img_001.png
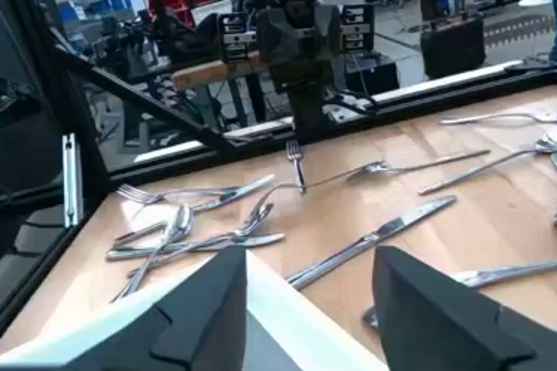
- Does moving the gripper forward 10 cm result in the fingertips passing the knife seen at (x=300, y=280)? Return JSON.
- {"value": false}
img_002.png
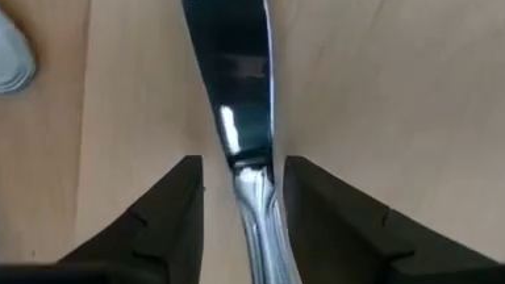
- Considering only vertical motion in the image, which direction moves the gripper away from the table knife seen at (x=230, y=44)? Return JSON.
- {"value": "down"}
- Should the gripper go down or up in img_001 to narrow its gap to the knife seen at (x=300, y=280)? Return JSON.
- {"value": "down"}
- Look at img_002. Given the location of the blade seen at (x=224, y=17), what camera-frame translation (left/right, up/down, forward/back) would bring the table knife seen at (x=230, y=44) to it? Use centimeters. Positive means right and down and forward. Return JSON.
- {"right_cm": -0.2, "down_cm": -0.6, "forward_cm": -0.2}
